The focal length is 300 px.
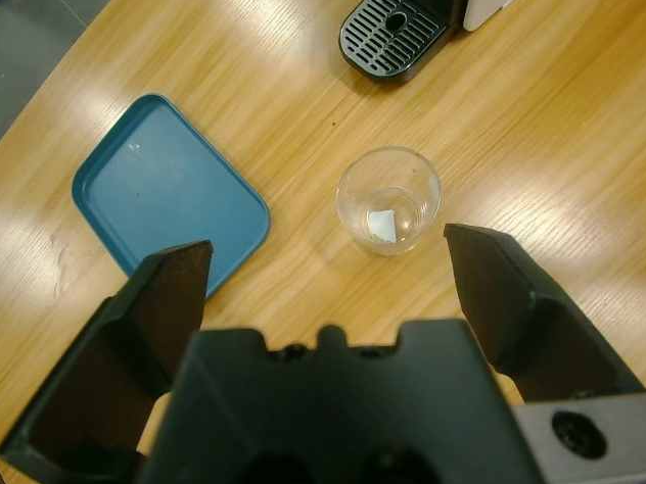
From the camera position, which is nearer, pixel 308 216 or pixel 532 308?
pixel 532 308

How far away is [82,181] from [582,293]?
54.6cm

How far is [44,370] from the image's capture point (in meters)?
0.370

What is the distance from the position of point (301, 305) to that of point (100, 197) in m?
0.288

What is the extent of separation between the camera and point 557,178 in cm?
26.2

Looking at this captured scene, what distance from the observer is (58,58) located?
1598 mm

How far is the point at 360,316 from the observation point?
11.33 inches

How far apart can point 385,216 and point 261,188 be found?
136mm

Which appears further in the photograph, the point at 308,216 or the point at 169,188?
the point at 169,188

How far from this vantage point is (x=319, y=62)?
1.095 feet

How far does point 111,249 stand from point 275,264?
20.1 cm

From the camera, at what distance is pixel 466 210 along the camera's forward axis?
277 millimetres

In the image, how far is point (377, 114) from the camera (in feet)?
1.019

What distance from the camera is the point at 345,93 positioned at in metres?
0.322

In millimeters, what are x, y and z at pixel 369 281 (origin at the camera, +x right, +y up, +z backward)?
(45, -38, -290)

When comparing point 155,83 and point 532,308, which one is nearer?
point 532,308

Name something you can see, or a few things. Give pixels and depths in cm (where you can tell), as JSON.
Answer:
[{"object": "teal tray", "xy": [166, 196], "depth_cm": 35.8}, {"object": "clear tumbler", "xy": [388, 199]}]

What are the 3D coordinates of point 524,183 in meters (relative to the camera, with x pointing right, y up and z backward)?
(0.179, 0.052, -0.268)
